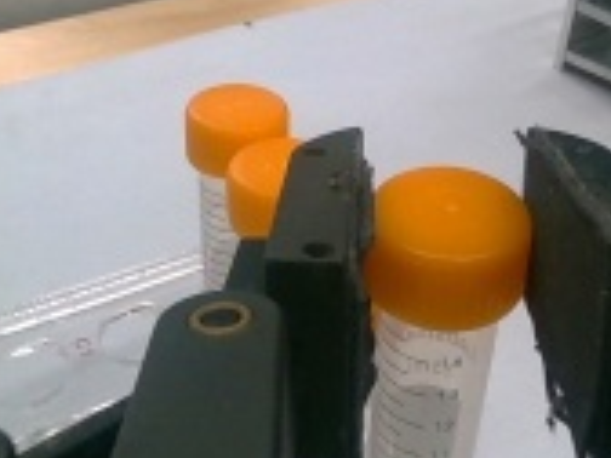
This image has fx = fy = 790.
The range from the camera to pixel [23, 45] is nineteen inches.
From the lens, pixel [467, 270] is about three inches away.
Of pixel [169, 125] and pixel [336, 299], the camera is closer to pixel [336, 299].
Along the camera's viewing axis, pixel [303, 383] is three inches out.
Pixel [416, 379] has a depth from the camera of four inches.
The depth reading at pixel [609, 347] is three inches.
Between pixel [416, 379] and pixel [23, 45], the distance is seventeen inches.
